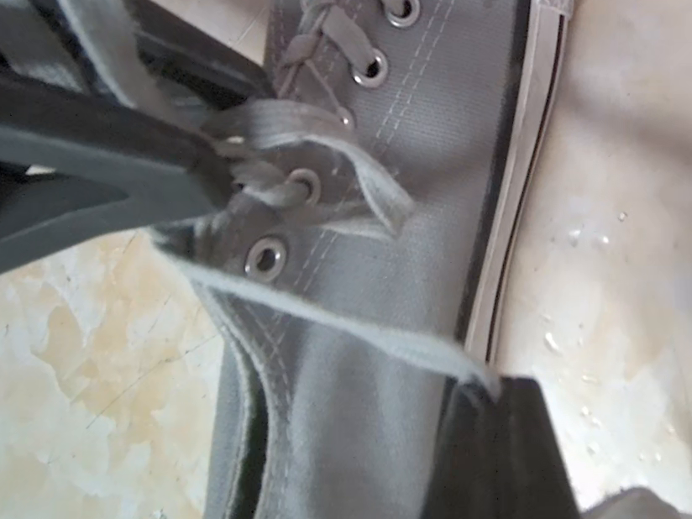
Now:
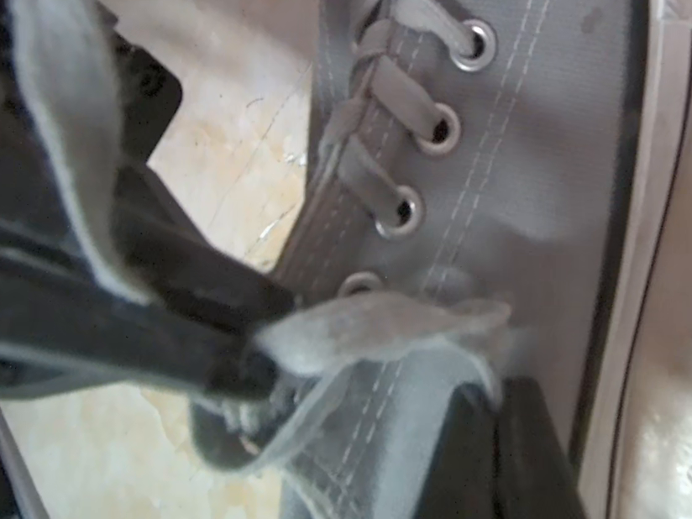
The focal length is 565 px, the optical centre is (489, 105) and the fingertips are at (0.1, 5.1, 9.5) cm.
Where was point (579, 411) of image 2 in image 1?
[470, 281]
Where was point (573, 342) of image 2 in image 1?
[468, 228]
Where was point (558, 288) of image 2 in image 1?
[457, 187]
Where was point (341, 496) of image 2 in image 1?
[273, 353]
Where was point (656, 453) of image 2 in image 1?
[524, 324]
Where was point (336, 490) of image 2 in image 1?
[269, 346]
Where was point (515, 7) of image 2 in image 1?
out of view
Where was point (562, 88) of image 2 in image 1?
[467, 45]
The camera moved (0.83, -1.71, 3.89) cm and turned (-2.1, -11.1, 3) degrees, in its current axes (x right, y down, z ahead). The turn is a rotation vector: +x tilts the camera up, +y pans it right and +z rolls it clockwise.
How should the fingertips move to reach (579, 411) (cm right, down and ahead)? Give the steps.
Match in image 1: (470, 281)
Lens distortion: small
Without the rotation = (470, 281) rotated by (2.1, 11.1, -3) degrees = (589, 259)
Shift in y = 259 − 411 = -152 px
Pixels from centre = 259 − 105 = 154 px
Depth = (focal length × move down − pixels from centre × move ahead) / shift = (565 × (-1.71) − 154 × 3.89) / (-152) = (-966.15 − 599.06) / (-152) = -1565.21 / (-152) = 10.3 cm
Right of the camera ≈ 1.6 cm
Down from the camera ≈ 5.2 cm
From the fingertips = (right, down, depth) − fingertips = (1.6, 5.2, 10.3) − (0.1, 5.1, 9.5) = (1.5, 0.1, 0.8) cm
Between the fingers? maybe
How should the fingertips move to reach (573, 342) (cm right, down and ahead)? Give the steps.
Match in image 1: (468, 228)
Lens distortion: small
Without the rotation = (468, 228) rotated by (2.1, 11.1, -3) degrees = (584, 206)
Shift in y = 206 − 342 = -136 px
Pixels from centre = 206 − 105 = 101 px
Depth = (focal length × move down − pixels from centre × move ahead) / shift = (565 × (-1.71) − 101 × 3.89) / (-136) = (-966.15 − 392.89) / (-136) = -1359.04 / (-136) = 10.0 cm
Right of the camera ≈ 1.5 cm
Down from the camera ≈ 3.9 cm
From the fingertips = (right, down, depth) − fingertips = (1.5, 3.9, 10.0) − (0.1, 5.1, 9.5) = (1.4, -1.2, 0.5) cm
Between the fingers? maybe
